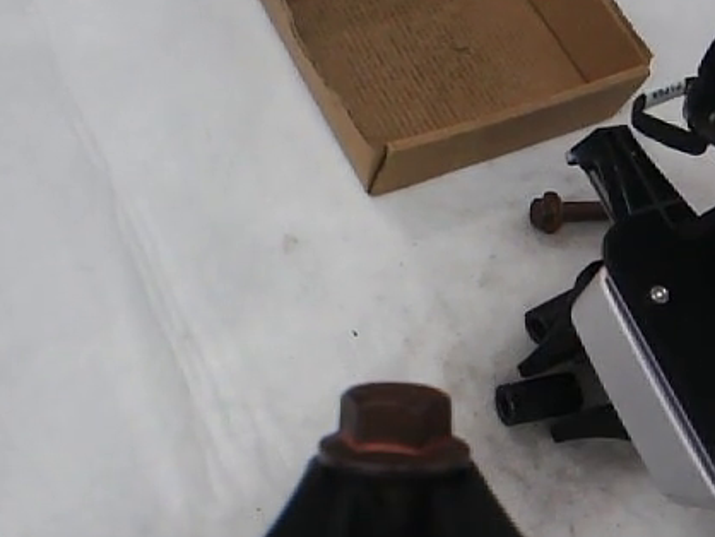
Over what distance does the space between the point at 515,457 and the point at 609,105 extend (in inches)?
7.62

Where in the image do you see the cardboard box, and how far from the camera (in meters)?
(502,130), 0.399 meters

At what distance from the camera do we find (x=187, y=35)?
43.1cm

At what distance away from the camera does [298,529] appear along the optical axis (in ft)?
0.305

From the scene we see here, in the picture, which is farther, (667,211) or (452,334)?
(452,334)

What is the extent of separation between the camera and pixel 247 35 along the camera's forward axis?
1.437 ft

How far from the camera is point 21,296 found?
35.2 centimetres

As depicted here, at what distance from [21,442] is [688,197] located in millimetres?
334

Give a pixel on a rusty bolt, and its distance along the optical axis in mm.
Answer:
[402,419], 108 mm

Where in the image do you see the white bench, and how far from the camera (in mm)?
(29, 248), 363 mm

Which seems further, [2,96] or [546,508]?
[2,96]

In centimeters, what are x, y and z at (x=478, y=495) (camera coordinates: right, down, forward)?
(1.5, 2.7, 10.2)

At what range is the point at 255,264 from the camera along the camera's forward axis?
1.233 ft

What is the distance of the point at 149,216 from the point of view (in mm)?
379

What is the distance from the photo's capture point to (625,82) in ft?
1.362

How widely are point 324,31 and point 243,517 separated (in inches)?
9.98

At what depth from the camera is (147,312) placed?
357mm

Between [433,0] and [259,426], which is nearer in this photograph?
[259,426]

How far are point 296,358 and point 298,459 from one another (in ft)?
0.142

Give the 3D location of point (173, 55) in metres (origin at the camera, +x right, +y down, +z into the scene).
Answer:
(-0.091, -0.106, 0.424)
